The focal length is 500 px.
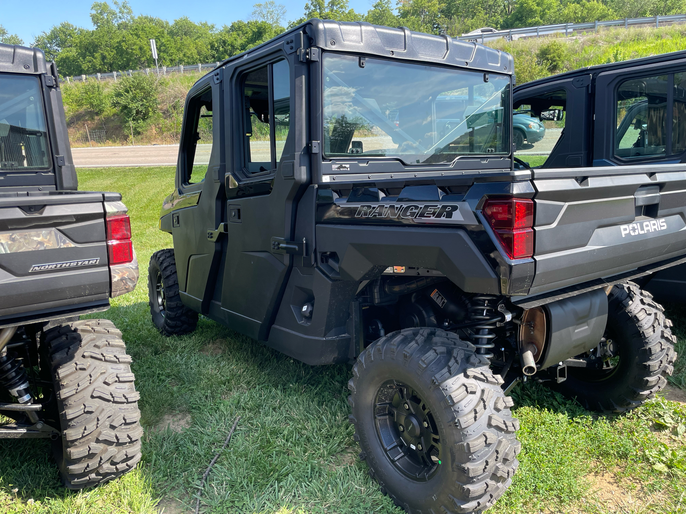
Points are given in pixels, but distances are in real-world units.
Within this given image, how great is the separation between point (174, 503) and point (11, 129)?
11.2 feet

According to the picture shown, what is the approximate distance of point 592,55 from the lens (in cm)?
3014

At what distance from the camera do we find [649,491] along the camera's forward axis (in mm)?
2547

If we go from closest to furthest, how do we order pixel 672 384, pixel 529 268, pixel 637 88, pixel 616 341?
1. pixel 529 268
2. pixel 616 341
3. pixel 672 384
4. pixel 637 88

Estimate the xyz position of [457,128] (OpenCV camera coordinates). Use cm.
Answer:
(75, -84, 327)

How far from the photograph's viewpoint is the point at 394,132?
10.1 ft

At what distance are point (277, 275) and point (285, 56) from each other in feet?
4.28

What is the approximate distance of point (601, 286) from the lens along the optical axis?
2426 millimetres

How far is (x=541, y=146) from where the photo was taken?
5352mm

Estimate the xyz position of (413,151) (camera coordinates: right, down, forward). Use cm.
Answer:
(44, -66, 314)

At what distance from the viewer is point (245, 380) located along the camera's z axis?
3.83 metres

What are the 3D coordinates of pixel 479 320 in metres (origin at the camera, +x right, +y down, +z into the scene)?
(0.67, 0.31, 2.46)

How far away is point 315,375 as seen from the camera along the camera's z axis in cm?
383

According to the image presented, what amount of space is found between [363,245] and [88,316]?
9.32ft

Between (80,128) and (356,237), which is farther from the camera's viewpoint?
(80,128)

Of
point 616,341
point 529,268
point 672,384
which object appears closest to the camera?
point 529,268

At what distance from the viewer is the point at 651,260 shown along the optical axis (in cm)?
262

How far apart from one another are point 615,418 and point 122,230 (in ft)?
10.2

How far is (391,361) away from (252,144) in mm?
1866

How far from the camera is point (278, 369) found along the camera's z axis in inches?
155

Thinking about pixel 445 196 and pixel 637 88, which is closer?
pixel 445 196

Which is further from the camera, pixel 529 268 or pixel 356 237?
pixel 356 237

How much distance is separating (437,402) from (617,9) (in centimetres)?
8099
